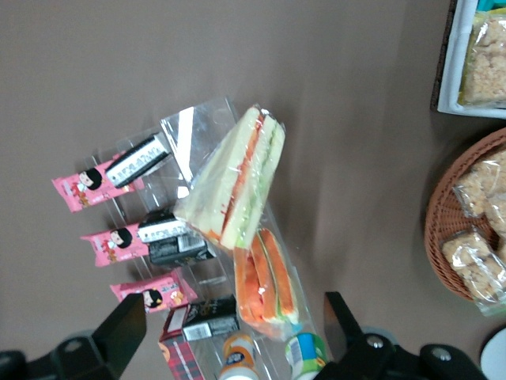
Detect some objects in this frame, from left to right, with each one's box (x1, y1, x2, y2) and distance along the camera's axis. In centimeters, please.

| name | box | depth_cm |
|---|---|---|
| pink snack packet | [51, 160, 144, 213] | 42.1 |
| pink snack packet | [81, 224, 149, 267] | 44.0 |
| clear plastic organizer | [85, 98, 315, 379] | 32.7 |
| black small box | [106, 132, 170, 188] | 33.8 |
| pink snack packet | [110, 270, 198, 313] | 45.9 |
| black small box | [138, 207, 191, 243] | 35.5 |
| black small box | [149, 234, 216, 267] | 36.3 |
| red plaid packet | [160, 306, 205, 380] | 43.4 |
| wrapped white sandwich | [174, 106, 285, 251] | 24.4 |
| black small box | [183, 294, 240, 341] | 38.7 |
| orange bottle | [219, 333, 259, 380] | 41.9 |
| wrapped orange sandwich | [234, 228, 300, 340] | 26.4 |
| brown wicker basket | [425, 128, 506, 300] | 48.6 |
| white rectangular tray | [437, 0, 506, 119] | 40.1 |

